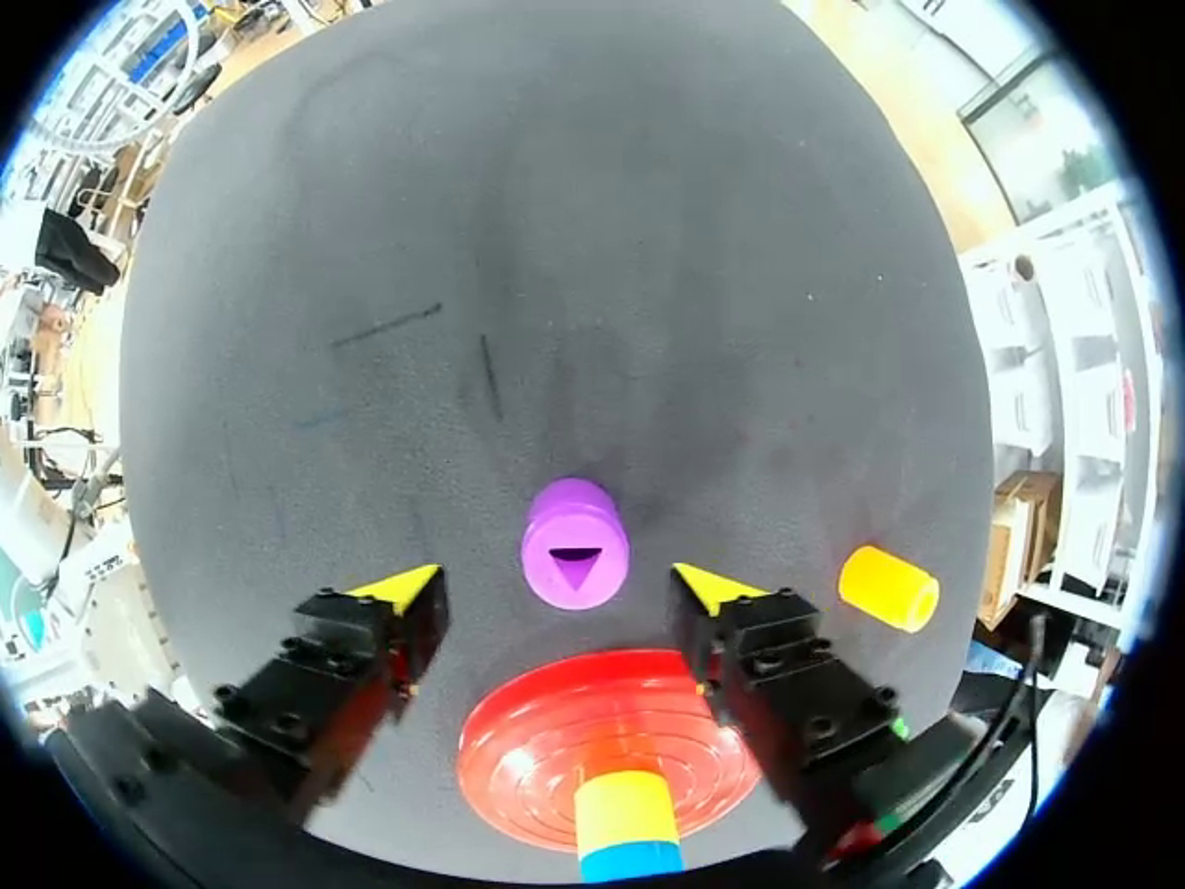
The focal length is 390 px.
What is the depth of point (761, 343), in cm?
15.4
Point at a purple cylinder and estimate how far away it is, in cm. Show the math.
Position in the image: (576, 541)
Opposite edges: (523, 544), (628, 544)
Span in pixels = 628 - 523 = 105 px
Real span: about 2.9 cm
Depth = focal length * real span / span in pixels = 390 * 2.9 / 105 = 10.8 cm
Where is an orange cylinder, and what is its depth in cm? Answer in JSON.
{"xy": [889, 586], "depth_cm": 12.4}
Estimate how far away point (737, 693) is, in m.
0.063
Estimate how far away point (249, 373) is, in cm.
15.6
